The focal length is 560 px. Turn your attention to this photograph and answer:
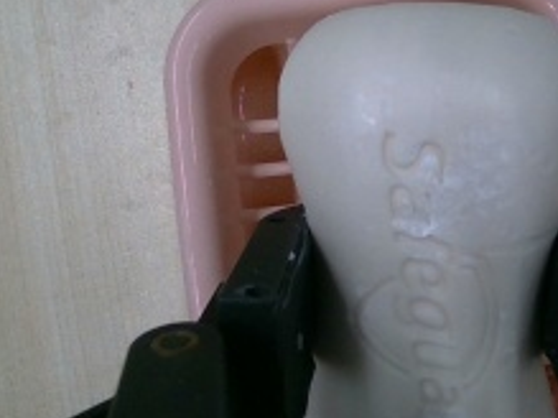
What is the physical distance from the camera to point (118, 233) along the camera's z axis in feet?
0.488

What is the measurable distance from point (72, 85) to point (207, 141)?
0.188 feet

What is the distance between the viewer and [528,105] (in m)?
0.068

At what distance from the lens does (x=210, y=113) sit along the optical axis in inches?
4.41

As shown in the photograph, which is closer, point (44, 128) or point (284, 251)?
point (284, 251)

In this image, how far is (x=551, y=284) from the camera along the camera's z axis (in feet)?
0.261

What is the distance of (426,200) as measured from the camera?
71 millimetres

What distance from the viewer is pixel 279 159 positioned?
0.362 feet

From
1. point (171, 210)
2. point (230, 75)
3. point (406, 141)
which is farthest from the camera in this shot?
point (171, 210)

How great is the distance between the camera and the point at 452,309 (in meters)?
0.073

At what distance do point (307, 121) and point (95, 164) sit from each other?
0.087m

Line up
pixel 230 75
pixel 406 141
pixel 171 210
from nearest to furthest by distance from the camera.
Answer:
pixel 406 141
pixel 230 75
pixel 171 210

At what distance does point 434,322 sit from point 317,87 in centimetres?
3.6

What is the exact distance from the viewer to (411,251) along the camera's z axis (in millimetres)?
73

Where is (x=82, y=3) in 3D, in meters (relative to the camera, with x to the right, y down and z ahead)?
(-0.049, -0.052, 0.150)

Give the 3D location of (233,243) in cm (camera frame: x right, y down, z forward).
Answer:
(-0.9, 0.7, 11.2)

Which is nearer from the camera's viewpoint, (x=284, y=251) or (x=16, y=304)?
(x=284, y=251)

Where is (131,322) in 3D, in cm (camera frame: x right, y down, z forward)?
(-3.7, 2.9, 14.8)

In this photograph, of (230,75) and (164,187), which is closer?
(230,75)

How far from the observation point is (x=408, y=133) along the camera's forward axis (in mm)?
70

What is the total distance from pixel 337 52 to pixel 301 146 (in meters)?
0.014

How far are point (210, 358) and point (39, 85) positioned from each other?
11.1 cm

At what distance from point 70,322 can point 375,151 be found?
4.27 inches
